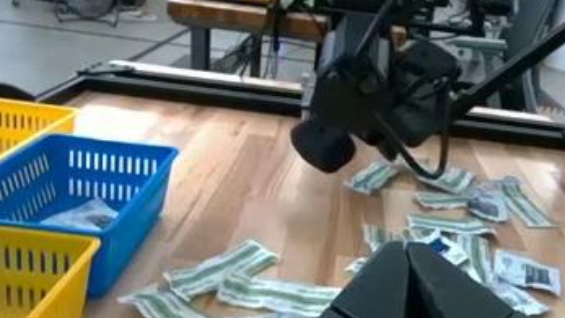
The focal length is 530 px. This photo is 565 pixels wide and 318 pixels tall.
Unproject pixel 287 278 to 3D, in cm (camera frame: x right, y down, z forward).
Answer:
(0.5, 9.0, 40.0)

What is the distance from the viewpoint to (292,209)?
1.644 feet

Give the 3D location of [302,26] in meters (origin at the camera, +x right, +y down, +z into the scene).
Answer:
(0.067, -0.411, 1.676)

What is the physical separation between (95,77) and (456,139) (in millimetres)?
517

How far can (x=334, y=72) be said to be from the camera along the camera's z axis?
0.405 m

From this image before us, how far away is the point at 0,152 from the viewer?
1.822ft

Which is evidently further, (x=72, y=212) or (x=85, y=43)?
(x=85, y=43)

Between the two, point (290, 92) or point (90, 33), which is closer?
point (290, 92)

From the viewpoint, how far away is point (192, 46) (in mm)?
1802

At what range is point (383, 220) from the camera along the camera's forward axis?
0.489 metres

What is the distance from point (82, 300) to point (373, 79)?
252 millimetres

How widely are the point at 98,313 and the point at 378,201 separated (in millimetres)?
284

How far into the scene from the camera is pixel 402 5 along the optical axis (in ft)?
1.399

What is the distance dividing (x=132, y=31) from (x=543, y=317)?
4.643 m

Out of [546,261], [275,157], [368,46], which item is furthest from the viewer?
[275,157]

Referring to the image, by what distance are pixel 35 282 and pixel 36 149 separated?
151 millimetres

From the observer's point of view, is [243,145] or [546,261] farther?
[243,145]

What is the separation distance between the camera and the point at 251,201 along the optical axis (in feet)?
1.687

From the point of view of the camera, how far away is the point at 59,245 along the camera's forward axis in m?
0.331

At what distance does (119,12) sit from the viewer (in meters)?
4.901

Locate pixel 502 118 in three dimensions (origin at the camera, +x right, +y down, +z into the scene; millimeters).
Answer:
(337, -63, 774)

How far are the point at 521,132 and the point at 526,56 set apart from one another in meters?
0.110

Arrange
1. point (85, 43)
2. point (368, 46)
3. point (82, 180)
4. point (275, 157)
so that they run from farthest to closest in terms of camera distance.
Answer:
point (85, 43)
point (275, 157)
point (82, 180)
point (368, 46)
